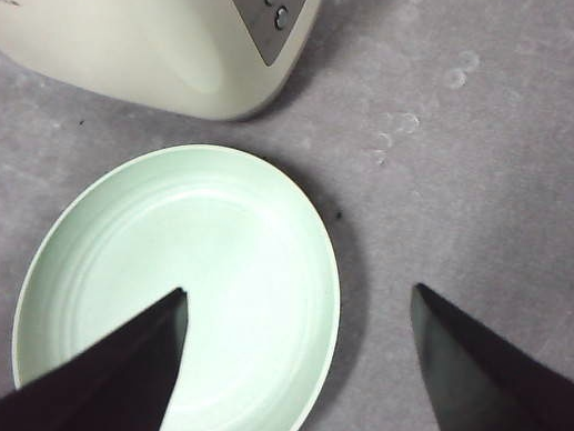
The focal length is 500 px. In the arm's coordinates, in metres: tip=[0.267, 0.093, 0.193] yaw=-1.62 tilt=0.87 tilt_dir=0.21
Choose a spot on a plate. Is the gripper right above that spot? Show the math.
Plate: pixel (204, 219)
Where the gripper would land: (387, 375)
Offset right in the image ≈ -0.110 m
Offset up in the image ≈ 0.096 m
Image right, in the arm's axes = (cos(yaw), sin(yaw)) = (cos(-1.62), sin(-1.62)) = (-0.049, -0.999)
Image up, in the arm's axes = (-sin(yaw), cos(yaw)) = (0.999, -0.049)
Move = offset right × image right + offset up × image up = -0.110 × (-0.049, -0.999) + 0.096 × (0.999, -0.049) = (0.101, 0.105) m
New position = tip + move = (0.267, 0.093) + (0.101, 0.105) = (0.368, 0.198) m
Length of the move = √(0.101² + 0.105²) = 0.146 m
Lined up (within 0.02 m)? 0.146 ≥ 0.02, so no
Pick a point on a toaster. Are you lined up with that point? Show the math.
Toaster: pixel (184, 16)
Where the gripper would land: (387, 375)
Offset right in the image ≈ -0.073 m
Offset up in the image ≈ 0.153 m
Image right, in the arm's axes = (cos(yaw), sin(yaw)) = (cos(-1.62), sin(-1.62)) = (-0.049, -0.999)
Image up, in the arm's axes = (-sin(yaw), cos(yaw)) = (0.999, -0.049)
Move = offset right × image right + offset up × image up = -0.073 × (-0.049, -0.999) + 0.153 × (0.999, -0.049) = (0.156, 0.065) m
New position = tip + move = (0.267, 0.093) + (0.156, 0.065) = (0.423, 0.158) m
Length of the move = √(0.156² + 0.065²) = 0.169 m
Lined up (within 0.02 m)? 0.169 ≥ 0.02, so no
